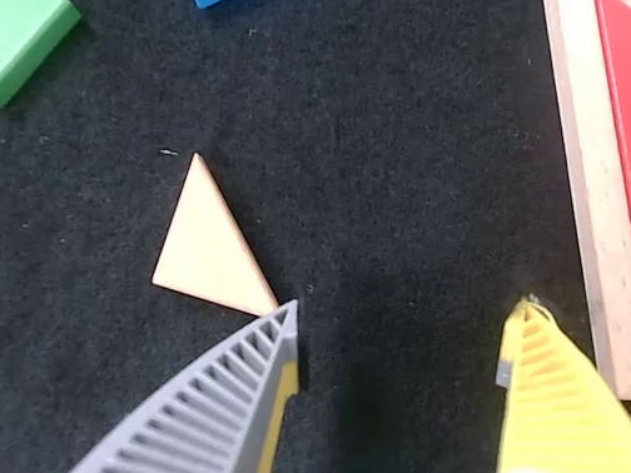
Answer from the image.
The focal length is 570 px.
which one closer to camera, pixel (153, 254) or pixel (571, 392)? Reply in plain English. Looks like pixel (571, 392).
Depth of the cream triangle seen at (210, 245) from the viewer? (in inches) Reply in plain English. Maybe 5.6 in.
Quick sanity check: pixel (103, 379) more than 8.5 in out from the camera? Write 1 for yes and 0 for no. 0
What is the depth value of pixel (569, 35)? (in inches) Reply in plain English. Approximately 6.0 in.
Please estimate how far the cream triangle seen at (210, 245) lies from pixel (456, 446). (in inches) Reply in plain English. The distance is about 3.0 in.
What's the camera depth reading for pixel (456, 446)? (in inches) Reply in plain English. I'd say 5.4 in.
